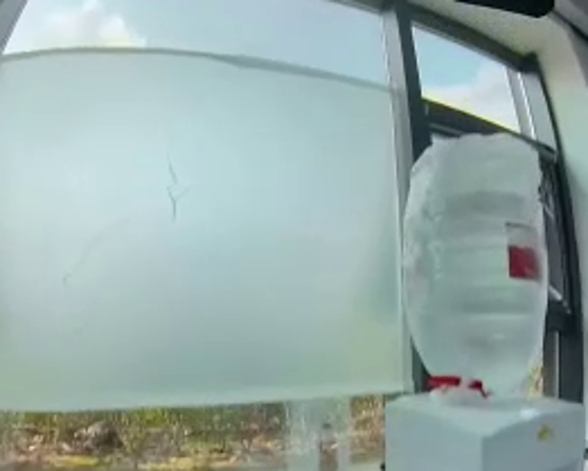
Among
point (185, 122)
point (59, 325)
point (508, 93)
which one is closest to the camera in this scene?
point (59, 325)

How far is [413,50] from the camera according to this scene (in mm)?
1384

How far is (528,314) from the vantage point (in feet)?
1.589

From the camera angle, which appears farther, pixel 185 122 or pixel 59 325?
pixel 185 122

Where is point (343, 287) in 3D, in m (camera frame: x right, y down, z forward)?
(0.165, 0.170, 1.117)

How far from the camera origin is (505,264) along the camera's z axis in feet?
1.637

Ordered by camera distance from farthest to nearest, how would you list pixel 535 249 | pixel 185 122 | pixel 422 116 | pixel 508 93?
pixel 508 93
pixel 422 116
pixel 185 122
pixel 535 249

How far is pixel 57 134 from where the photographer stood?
1059 mm

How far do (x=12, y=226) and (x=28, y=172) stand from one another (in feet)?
0.615

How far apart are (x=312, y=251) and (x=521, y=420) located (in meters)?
0.817

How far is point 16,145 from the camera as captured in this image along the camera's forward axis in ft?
3.345

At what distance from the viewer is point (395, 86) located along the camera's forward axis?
137.0 centimetres

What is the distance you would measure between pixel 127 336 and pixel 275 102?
0.948 m

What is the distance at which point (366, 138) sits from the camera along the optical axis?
1303 millimetres

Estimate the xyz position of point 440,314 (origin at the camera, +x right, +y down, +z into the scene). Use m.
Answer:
(0.253, 0.129, 0.543)

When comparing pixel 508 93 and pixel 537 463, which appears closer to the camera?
pixel 537 463

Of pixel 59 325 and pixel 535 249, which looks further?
pixel 59 325

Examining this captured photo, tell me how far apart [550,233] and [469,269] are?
4.300ft

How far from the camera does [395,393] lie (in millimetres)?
1054

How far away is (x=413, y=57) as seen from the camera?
1.370 m

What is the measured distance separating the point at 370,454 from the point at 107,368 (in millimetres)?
952

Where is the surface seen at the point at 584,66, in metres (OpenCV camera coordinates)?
(1.459, -0.965, 1.403)

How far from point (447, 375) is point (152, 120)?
45.82 inches
